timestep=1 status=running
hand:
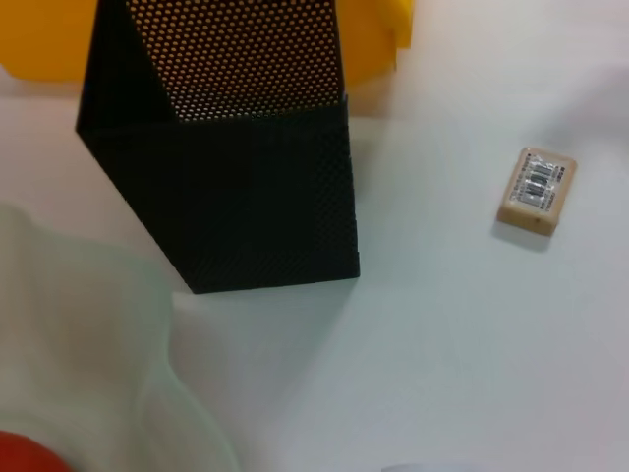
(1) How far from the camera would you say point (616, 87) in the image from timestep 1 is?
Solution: 279 mm
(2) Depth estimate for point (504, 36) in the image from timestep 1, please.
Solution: 302 mm
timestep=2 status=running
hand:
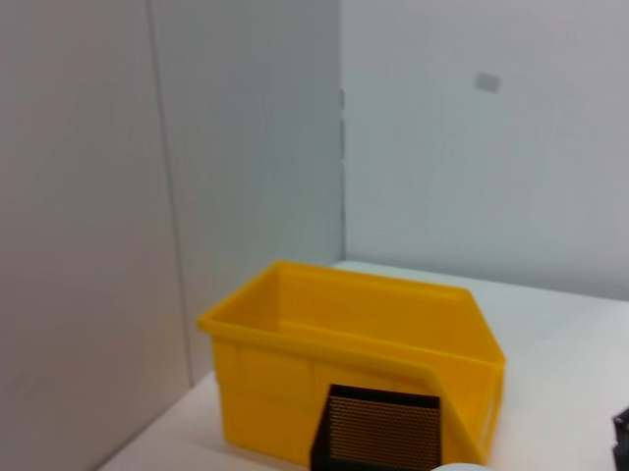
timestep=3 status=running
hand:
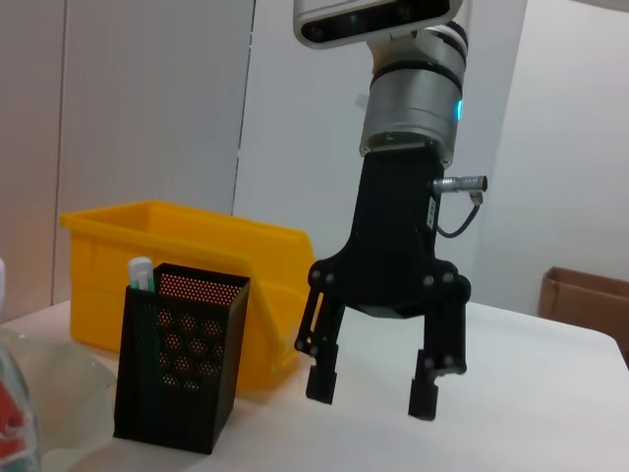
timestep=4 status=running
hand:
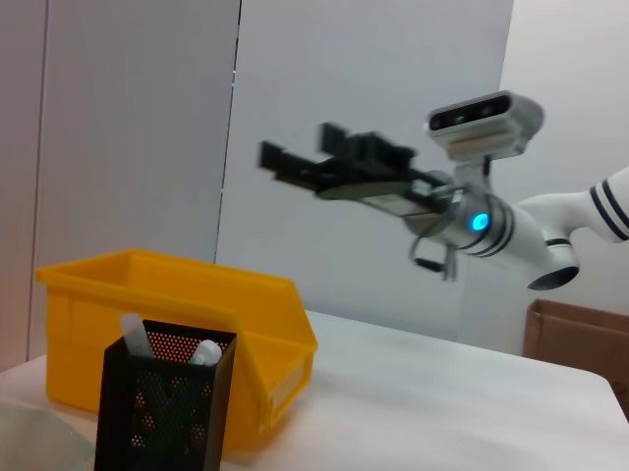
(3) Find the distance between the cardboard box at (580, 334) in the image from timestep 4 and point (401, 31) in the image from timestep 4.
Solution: 2169 mm
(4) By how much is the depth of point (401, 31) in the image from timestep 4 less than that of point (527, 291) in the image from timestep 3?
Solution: 1960 mm
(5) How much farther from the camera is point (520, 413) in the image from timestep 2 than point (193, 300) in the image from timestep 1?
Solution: 292 mm
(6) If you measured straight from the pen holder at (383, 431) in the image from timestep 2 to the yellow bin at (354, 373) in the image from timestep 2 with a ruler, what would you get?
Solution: 45 mm
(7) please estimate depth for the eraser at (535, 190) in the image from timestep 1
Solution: 244 mm
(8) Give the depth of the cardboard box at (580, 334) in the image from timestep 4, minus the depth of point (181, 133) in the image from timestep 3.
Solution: 1824 mm
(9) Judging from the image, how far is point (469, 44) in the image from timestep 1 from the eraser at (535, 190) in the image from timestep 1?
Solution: 98 mm
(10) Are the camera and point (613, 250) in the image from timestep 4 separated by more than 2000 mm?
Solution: yes
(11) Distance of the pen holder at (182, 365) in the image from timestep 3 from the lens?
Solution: 405 mm
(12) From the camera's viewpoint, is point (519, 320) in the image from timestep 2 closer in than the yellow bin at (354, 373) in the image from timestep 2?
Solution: no
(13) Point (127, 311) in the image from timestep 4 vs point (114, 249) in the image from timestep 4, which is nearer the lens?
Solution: point (127, 311) in the image from timestep 4
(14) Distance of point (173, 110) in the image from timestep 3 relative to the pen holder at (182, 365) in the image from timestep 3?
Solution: 464 mm
